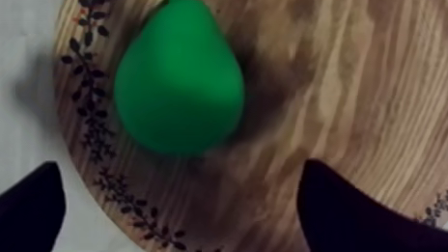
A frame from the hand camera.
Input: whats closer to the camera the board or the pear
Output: the pear
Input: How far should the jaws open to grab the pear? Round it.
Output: around 6 cm
